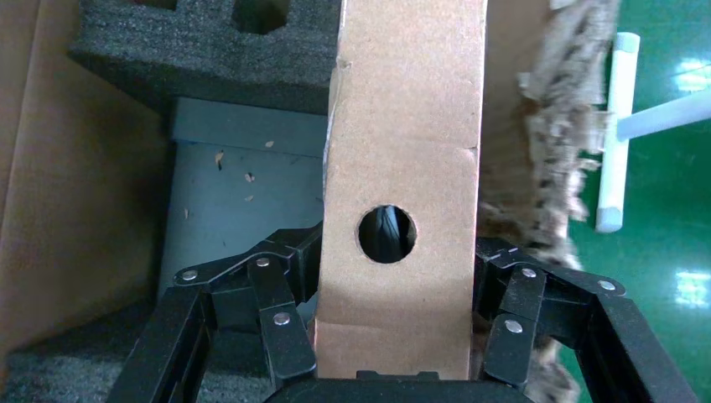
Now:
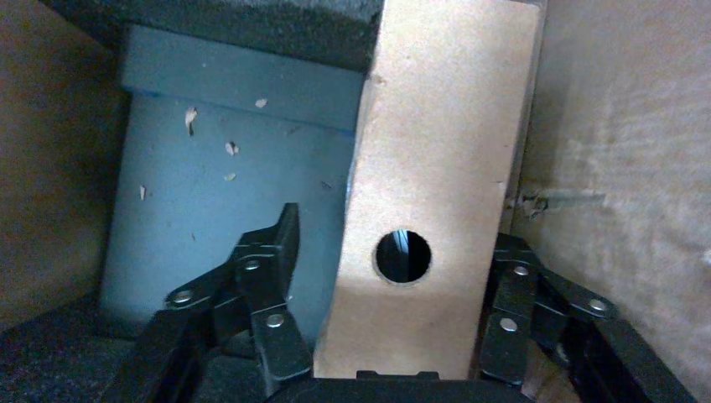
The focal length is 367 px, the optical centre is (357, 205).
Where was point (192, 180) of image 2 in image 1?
[222, 203]
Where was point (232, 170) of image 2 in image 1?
[250, 193]
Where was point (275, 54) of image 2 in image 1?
[277, 109]
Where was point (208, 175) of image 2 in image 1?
[233, 198]
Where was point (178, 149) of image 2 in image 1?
[211, 181]
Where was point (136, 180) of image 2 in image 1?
[181, 205]
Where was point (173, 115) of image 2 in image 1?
[207, 156]
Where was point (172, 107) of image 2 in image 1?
[205, 151]
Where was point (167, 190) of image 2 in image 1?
[204, 210]
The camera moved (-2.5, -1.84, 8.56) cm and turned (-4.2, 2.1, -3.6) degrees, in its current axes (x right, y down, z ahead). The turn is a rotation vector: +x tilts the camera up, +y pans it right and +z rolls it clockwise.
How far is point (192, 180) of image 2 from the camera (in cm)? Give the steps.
In image 1: (222, 203)
Lens distortion: small
Without the rotation = (222, 203) rotated by (4.2, -2.1, 3.6) degrees = (207, 167)
Disparity in x = 207 - 192 = 15 px
Pixels from centre = 207 - 357 = -150 px
Depth = (focal length * move right - pixels from centre * move ahead) / disparity = (367 * (-2.5) - (-150) * 8.56) / 15 = (-917.5 - (-1284)) / 15 = 366.5 / 15 = 24.4 cm
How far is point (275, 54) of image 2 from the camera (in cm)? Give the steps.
In image 1: (277, 109)
Lens distortion: small
Without the rotation = (277, 109) rotated by (4.2, -2.1, 3.6) degrees = (268, 73)
Disparity in y = 73 - 54 = 19 px
Pixels from centre = 73 - 205 = -132 px
Depth = (focal length * move down - pixels from centre * move ahead) / disparity = (367 * (-1.84) - (-132) * 8.56) / 19 = (-675.28 - (-1129.92)) / 19 = 454.64 / 19 = 23.9 cm
